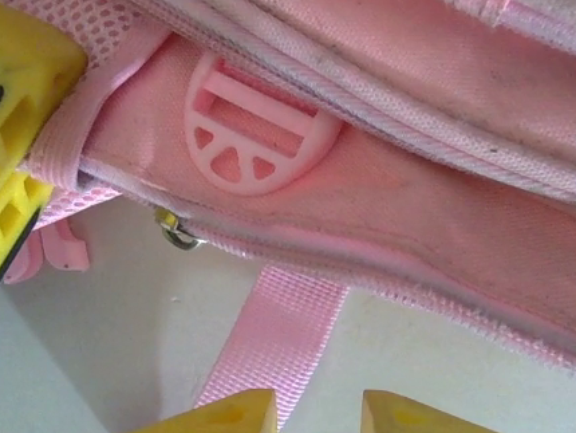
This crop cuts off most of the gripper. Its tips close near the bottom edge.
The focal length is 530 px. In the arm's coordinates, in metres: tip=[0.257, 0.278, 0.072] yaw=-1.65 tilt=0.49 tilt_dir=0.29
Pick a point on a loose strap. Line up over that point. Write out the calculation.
Loose strap: pixel (273, 342)
Going straight down, the gripper lands at: (356, 344)
Error right in the image: about -0.022 m
Error up in the image: about 0.001 m
Image right, in the arm's axes = (cos(yaw), sin(yaw)) = (cos(-1.65), sin(-1.65)) = (-0.079, -0.997)
Image up, in the arm's axes = (-sin(yaw), cos(yaw)) = (0.997, -0.079)
Move = error right * image right + error up * image up = -0.022 * (-0.079, -0.997) + 0.001 * (0.997, -0.079) = (0.003, 0.022) m
New position = tip + move = (0.257, 0.278) + (0.003, 0.022) = (0.260, 0.300) m
Length of the move = sqrt(0.003^2 + 0.022^2) = 0.022 m
Already lined up (within 0.02 m)? 0.022 >= 0.02, so no
